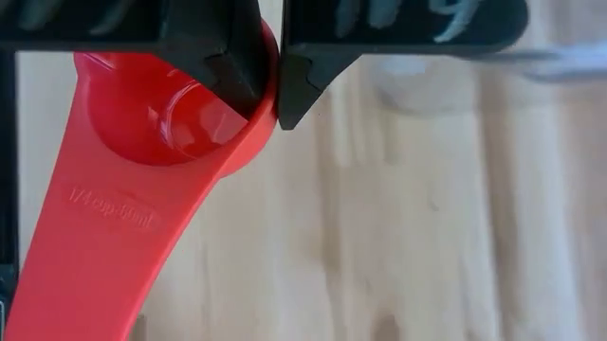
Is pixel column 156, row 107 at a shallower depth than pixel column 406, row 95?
yes
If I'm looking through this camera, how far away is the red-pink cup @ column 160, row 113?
approximately 11.0 cm
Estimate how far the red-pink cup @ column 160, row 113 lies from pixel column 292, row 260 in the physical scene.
approximately 12.4 cm
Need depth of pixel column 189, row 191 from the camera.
approximately 9.1 cm
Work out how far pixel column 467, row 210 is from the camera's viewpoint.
approximately 18.3 cm
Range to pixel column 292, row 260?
approximately 19.4 cm
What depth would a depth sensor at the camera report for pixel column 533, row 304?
approximately 17.6 cm
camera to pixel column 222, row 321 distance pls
approximately 19.8 cm
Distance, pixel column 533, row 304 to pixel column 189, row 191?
approximately 20.1 cm
